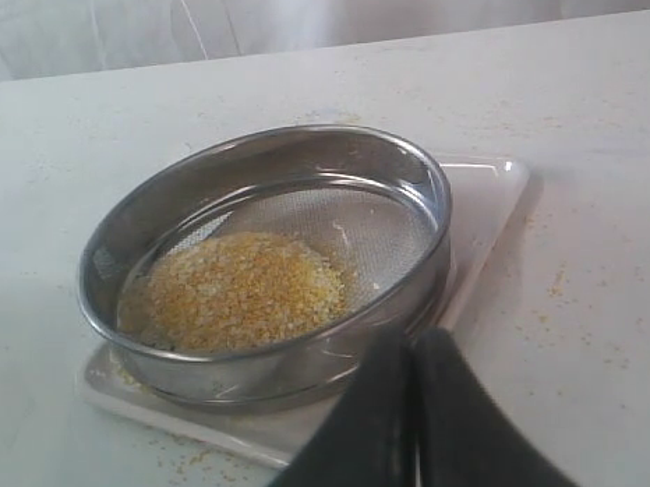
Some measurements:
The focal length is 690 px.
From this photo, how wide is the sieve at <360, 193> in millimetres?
200 millimetres
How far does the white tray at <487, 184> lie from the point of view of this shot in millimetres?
465 millimetres
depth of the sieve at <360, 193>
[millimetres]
469 millimetres
